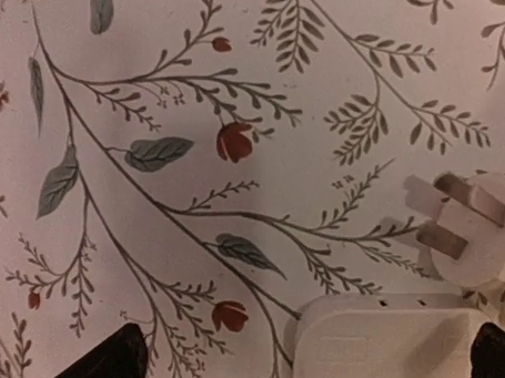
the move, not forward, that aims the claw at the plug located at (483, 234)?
48 mm to the right, 27 mm up

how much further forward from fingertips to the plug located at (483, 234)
~17 mm

